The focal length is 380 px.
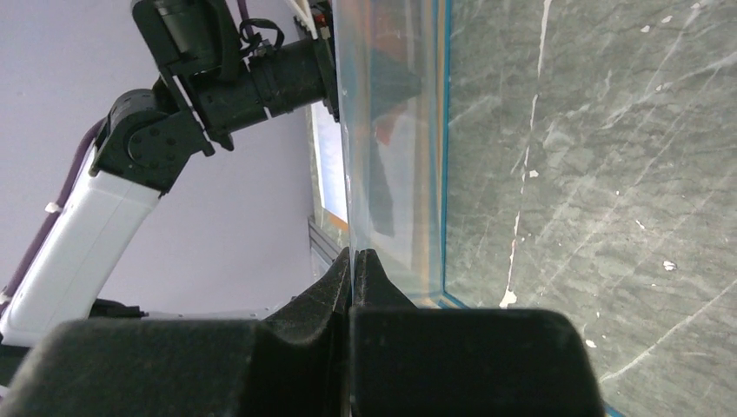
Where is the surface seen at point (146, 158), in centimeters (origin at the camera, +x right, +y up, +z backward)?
(-18.4, 3.9, -30.1)

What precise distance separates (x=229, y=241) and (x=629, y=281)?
680 mm

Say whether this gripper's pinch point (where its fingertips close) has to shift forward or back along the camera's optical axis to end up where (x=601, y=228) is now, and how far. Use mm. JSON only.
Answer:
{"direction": "forward", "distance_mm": 121}

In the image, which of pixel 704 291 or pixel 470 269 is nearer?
pixel 704 291

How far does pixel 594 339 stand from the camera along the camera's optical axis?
0.294 m

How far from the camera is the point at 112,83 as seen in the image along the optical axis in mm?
567

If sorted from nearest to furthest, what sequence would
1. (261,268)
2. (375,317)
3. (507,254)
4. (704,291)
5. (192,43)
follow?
(375,317), (704,291), (192,43), (507,254), (261,268)

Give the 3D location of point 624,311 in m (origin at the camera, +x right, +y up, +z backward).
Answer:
(0.179, -0.075, -0.268)

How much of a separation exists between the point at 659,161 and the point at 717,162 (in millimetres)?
28

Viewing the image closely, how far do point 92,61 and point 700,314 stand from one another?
74.4cm

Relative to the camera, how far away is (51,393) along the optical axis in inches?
1.15

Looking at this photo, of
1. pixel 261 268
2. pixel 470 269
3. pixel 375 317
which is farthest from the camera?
pixel 261 268

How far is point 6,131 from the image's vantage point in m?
0.522

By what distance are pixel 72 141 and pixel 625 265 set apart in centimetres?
71.5

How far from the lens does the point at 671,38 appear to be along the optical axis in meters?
0.211

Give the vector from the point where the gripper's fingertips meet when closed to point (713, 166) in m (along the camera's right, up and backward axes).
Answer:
(0.194, 0.041, -0.058)

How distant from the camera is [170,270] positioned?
2.328 feet

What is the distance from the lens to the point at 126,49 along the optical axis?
1.841ft

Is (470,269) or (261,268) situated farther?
(261,268)

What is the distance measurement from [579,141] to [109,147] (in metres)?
0.353

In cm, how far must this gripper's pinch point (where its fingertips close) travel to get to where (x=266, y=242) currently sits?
69.0

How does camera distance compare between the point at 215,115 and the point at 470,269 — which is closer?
the point at 215,115

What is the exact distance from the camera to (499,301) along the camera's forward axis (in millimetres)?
378

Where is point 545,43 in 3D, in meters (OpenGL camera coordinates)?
(0.126, 0.121, -0.276)

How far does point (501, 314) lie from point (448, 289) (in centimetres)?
43.1

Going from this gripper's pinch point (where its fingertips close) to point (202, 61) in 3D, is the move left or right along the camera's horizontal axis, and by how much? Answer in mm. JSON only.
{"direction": "left", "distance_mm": 130}

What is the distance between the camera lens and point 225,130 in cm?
33.3
